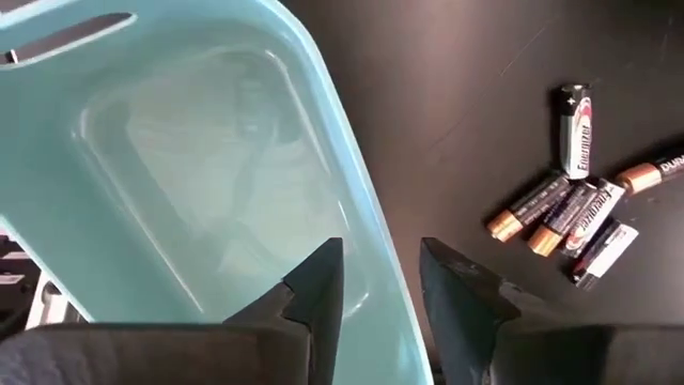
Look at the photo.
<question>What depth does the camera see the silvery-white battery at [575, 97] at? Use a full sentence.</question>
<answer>From the viewpoint of this photo, the silvery-white battery at [575, 97] is 172 millimeters away.</answer>
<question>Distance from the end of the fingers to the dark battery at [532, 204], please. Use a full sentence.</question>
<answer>The gap from the gripper tips to the dark battery at [532, 204] is around 128 millimeters.</answer>
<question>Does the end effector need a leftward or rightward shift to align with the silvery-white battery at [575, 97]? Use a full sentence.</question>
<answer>Relative to the gripper, the silvery-white battery at [575, 97] is on the right.</answer>
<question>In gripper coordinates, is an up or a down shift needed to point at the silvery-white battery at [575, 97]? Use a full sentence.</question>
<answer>For pointing at the silvery-white battery at [575, 97], the required vertical shift in the tool frame is up.</answer>
